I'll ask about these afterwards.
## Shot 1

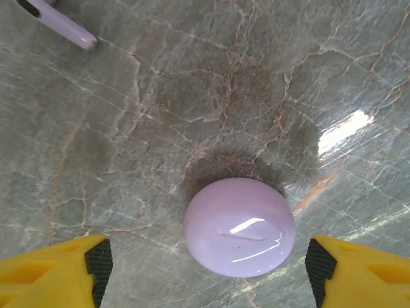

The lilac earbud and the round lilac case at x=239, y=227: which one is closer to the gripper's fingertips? round lilac case
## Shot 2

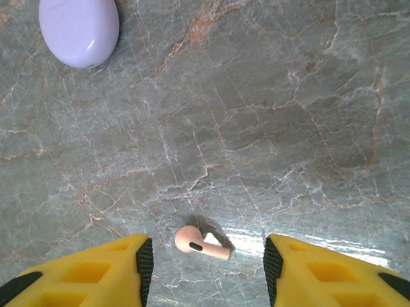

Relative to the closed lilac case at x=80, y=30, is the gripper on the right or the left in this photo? right
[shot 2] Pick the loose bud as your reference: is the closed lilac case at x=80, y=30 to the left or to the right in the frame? left
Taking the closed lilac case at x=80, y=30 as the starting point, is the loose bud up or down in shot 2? down
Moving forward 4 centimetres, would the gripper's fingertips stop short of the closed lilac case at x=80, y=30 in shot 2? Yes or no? Yes
